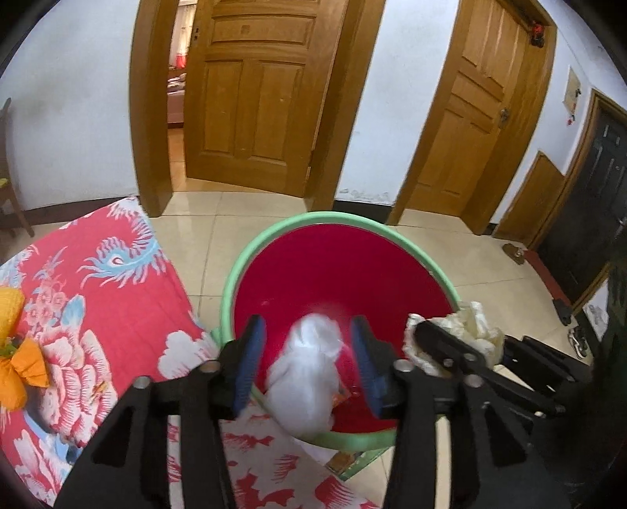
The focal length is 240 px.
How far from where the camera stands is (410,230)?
1.369 m

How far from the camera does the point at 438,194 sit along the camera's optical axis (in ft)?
4.999

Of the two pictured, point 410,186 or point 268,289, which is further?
point 410,186

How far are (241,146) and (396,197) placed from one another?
2.997ft

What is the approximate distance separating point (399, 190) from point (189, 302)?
49.79 inches

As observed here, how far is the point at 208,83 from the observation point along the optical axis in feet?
3.135

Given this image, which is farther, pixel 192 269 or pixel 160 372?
pixel 192 269

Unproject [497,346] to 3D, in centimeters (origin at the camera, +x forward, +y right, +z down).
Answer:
(10.4, 11.1, 5.2)

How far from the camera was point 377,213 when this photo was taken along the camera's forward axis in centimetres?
128.8

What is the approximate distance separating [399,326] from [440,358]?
215mm

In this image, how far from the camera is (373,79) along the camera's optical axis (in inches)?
30.51

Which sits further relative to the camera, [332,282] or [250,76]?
[250,76]

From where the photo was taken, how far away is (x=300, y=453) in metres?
0.101

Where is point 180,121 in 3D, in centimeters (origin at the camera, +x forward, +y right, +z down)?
(196.8, -136.8, -145.5)

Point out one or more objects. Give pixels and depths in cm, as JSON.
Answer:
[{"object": "red floral cloth", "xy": [106, 298], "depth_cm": 14.0}]

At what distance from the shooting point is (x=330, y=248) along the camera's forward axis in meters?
0.303

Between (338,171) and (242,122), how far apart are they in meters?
0.598

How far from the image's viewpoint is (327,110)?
0.970 meters
